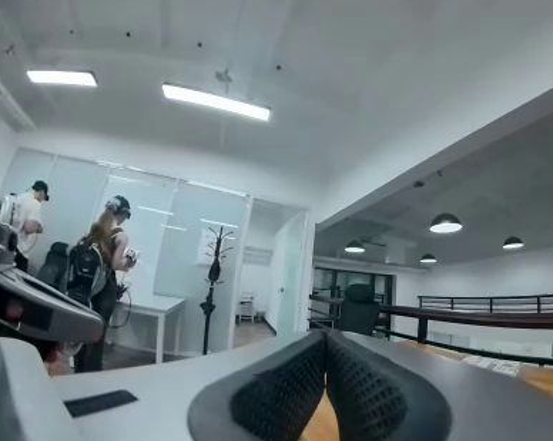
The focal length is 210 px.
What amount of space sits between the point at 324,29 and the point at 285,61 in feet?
2.382

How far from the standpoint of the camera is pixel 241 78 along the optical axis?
314.8 centimetres

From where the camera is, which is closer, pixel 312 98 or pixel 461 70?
pixel 461 70

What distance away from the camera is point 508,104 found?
0.836m

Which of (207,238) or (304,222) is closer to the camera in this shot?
(207,238)

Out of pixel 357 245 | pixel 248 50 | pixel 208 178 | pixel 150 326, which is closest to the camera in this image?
pixel 248 50

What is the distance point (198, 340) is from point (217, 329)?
34.6 centimetres

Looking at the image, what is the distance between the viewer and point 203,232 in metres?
3.515

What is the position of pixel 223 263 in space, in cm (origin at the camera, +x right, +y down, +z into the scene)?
(-84.2, 66.9, 340.6)

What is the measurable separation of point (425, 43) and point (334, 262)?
629.7 centimetres

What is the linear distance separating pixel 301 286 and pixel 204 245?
1.712m

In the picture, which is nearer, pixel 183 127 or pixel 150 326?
pixel 150 326

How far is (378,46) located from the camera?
2202 mm

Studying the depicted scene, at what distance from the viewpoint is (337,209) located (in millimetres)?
3220

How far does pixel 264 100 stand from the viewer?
11.266 ft

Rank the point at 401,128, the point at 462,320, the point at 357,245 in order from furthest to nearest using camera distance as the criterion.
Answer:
the point at 357,245 → the point at 401,128 → the point at 462,320

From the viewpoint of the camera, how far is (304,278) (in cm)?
361.2

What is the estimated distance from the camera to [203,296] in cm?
327.1

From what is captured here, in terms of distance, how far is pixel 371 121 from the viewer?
276.2cm

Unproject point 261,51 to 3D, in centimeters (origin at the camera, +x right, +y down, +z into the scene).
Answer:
(-31.1, -237.3, 269.6)

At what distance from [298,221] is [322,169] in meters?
1.138

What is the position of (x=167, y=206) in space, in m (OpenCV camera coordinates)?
(-1.788, -0.222, 3.521)

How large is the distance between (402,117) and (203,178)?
3.173 m
